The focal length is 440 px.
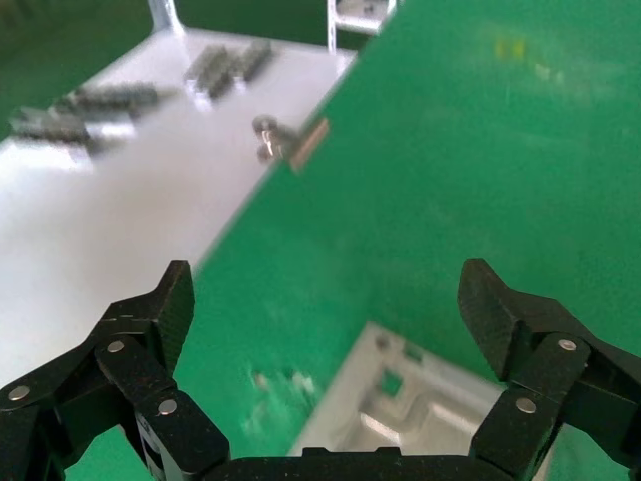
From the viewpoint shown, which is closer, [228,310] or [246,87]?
[228,310]

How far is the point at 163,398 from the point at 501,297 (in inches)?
3.88

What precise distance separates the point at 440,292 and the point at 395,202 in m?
0.091

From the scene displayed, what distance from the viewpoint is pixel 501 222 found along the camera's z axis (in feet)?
1.145

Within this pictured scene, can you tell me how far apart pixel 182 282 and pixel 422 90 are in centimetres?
38.8

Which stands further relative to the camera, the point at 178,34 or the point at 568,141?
the point at 178,34

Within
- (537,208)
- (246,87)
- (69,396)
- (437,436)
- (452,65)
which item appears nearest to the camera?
(69,396)

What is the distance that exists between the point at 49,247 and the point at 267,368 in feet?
1.100

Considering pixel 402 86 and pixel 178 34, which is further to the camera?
pixel 178 34

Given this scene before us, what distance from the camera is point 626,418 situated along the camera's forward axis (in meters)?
0.100

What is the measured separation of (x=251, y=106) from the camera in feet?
2.079

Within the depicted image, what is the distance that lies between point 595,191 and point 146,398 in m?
0.377

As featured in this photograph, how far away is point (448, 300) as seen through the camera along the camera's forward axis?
312 mm

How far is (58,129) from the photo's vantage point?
1.913ft

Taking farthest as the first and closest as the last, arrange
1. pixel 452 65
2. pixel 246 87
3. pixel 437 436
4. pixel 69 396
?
pixel 246 87 → pixel 452 65 → pixel 437 436 → pixel 69 396

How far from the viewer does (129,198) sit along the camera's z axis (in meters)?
0.518

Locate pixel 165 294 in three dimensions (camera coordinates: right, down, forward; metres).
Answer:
(-0.048, 0.017, 0.131)

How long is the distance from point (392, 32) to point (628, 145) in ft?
0.952

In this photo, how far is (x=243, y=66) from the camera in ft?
2.243

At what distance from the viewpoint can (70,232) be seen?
0.485 m

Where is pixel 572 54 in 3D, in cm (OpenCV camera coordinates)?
(26.3, -19.5, 47.3)

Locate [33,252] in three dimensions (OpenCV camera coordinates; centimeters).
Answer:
(-32.2, 1.3, 46.8)

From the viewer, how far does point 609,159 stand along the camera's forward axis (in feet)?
1.238
